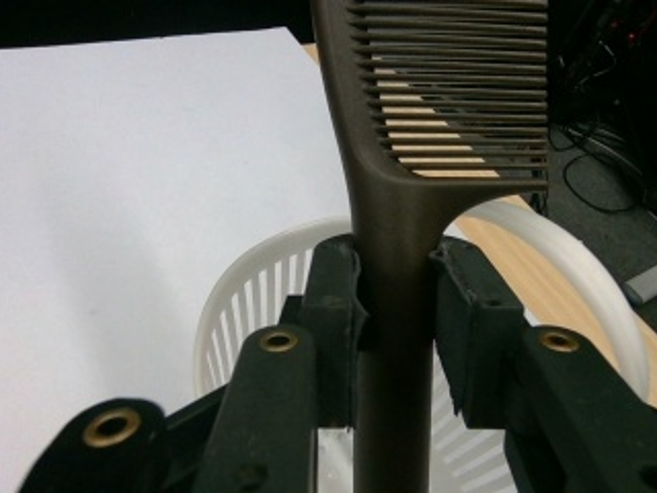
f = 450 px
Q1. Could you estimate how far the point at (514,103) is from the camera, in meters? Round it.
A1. 0.09 m

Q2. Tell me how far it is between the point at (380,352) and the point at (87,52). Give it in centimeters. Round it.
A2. 39 cm

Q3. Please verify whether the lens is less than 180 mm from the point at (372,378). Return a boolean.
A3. true

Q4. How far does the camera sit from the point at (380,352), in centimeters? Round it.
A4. 9 cm

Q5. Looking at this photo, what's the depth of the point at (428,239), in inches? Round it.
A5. 4 in

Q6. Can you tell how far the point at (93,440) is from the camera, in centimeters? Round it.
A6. 6 cm

